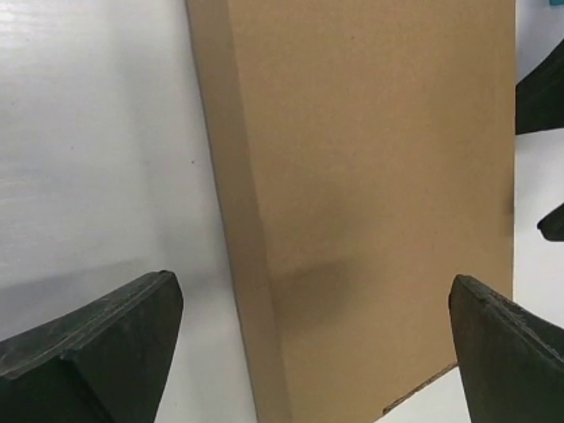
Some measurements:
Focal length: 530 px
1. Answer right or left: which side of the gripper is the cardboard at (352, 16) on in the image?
Right.
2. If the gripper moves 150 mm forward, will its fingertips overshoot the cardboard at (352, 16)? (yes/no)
Yes.
